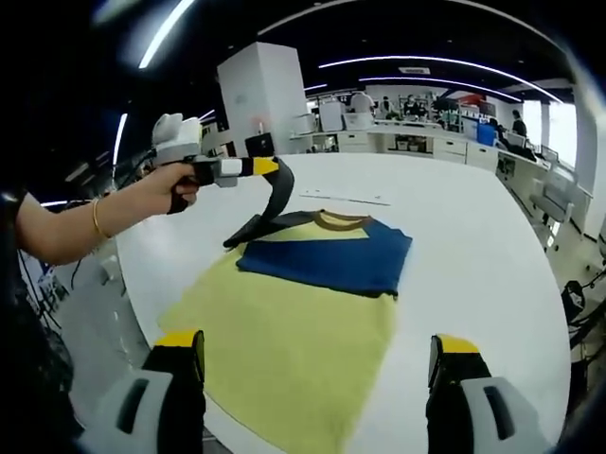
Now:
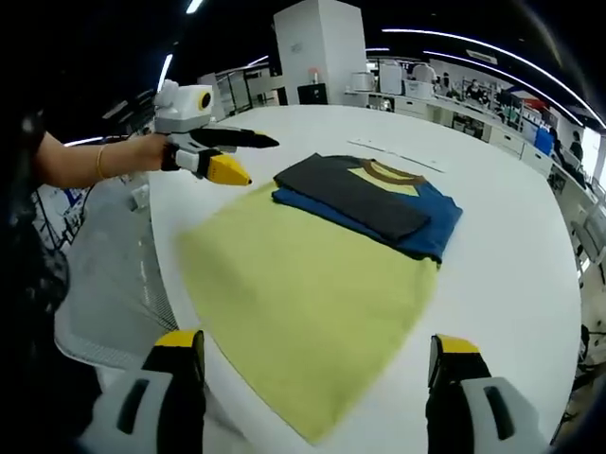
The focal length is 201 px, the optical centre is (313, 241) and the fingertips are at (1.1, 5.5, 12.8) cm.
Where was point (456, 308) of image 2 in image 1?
[422, 329]
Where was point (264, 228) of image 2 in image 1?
[236, 297]
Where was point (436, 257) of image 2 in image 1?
[392, 291]
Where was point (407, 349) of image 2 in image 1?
[383, 376]
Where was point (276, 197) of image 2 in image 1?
[241, 265]
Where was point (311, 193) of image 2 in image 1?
[270, 257]
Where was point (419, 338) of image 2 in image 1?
[394, 364]
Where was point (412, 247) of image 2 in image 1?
[368, 287]
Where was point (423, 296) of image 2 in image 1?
[388, 328]
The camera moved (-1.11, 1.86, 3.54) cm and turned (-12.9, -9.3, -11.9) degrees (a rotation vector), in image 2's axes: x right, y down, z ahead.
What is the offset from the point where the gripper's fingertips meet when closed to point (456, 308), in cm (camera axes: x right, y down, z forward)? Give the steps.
Same point in image 1: (422, 329)
Lens distortion: too large to triangulate
Depth ≈ 17.5 cm
Right of the camera ≈ 16.2 cm
Down from the camera ≈ 7.6 cm
From the fingertips = (right, down, depth) - fingertips = (16.2, 7.6, 17.5) - (1.1, 5.5, 12.8) = (15.1, 2.1, 4.7) cm
Is that point where the fingertips would close? no
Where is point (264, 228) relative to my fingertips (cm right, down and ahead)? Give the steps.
Same point in image 1: (236, 297)
Lens distortion: small
With the camera's turn undone = (236, 297) rotated by (12.9, 9.3, 11.9) degrees = (268, 237)
Parallax in y = 237 - 228 = 9 px, too small to triangulate
Depth ≈ 30.0 cm
Right of the camera = (x - centre x) * depth / focal length = (264 - 313) * 30.0 / 201 = -7.3 cm
Down from the camera = (y - centre y) * depth / focal length = (228 - 241) * 30.0 / 201 = -1.9 cm
From the fingertips = (right, down, depth) - fingertips = (-7.3, -1.9, 30.0) - (1.1, 5.5, 12.8) = (-8.4, -7.4, 17.2) cm
Is that point where the fingertips would close? no
